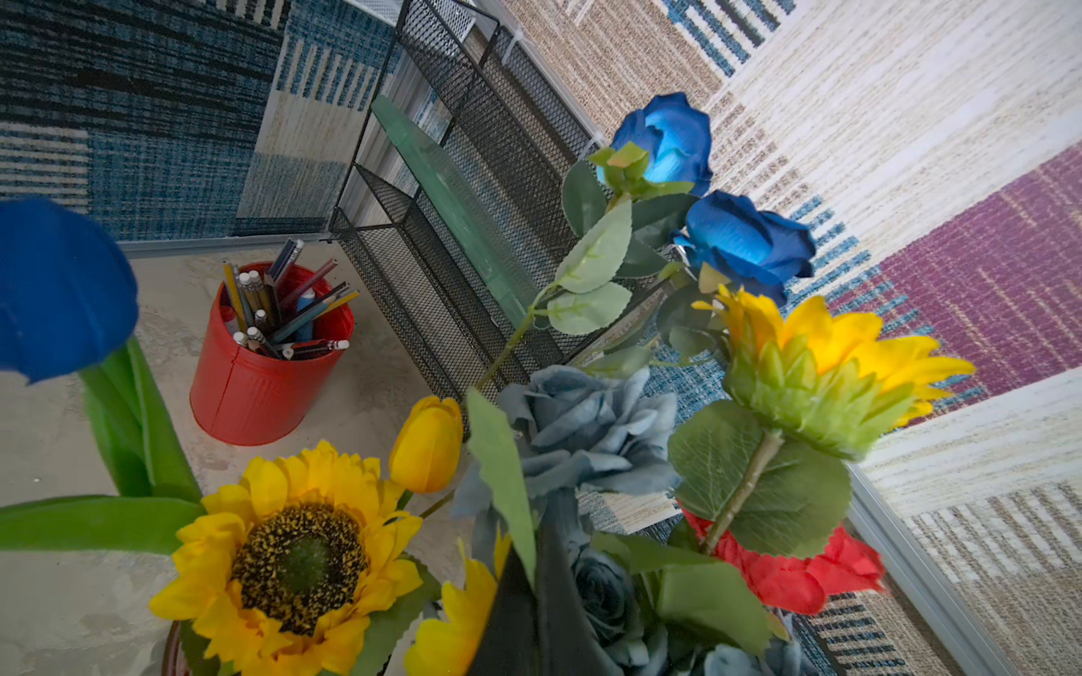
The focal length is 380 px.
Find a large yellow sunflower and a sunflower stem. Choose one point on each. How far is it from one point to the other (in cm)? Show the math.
Large yellow sunflower: pixel (287, 559), depth ≈ 15.8 cm
Sunflower stem: pixel (772, 442), depth ≈ 15.6 cm
Difference across the image ≈ 20.6 cm
Depth difference = 15.8 - 15.6 = 0.2 cm
Total distance = √(difference across the image² + depth difference²) = √(20.6² + 0.2²) = 20.6 cm
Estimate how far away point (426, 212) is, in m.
0.570
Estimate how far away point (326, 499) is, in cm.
18.1
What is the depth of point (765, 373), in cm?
13.9
